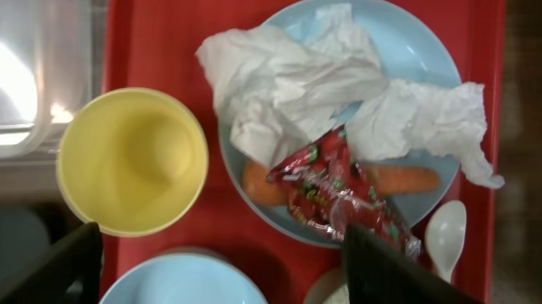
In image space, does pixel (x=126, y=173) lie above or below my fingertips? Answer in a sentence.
In the frame, pixel (x=126, y=173) is above the fingertips.
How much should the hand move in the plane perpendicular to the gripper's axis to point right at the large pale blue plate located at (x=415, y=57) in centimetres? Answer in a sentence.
Move the gripper 14.5 centimeters right and 0.8 centimeters up.
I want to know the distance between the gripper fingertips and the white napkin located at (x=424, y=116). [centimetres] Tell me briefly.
Something like 20.2 centimeters.
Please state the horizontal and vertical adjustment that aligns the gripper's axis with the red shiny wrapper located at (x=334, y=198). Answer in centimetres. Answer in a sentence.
The in-plane displacement from the gripper axis to the red shiny wrapper located at (x=334, y=198) amounts to 7.3 centimeters right and 7.0 centimeters down.
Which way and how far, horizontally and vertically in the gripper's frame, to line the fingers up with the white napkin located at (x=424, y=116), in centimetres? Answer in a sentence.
The sideways and vertical offset from the gripper's axis to the white napkin located at (x=424, y=116) is 14.2 centimeters right and 2.6 centimeters down.
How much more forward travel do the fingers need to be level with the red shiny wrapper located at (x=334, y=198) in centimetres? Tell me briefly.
10.5 centimeters more.
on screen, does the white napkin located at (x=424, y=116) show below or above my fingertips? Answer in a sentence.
The white napkin located at (x=424, y=116) appears above the fingertips in the image.
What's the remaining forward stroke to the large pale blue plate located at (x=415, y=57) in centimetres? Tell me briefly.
About 17.6 centimeters, forward only.
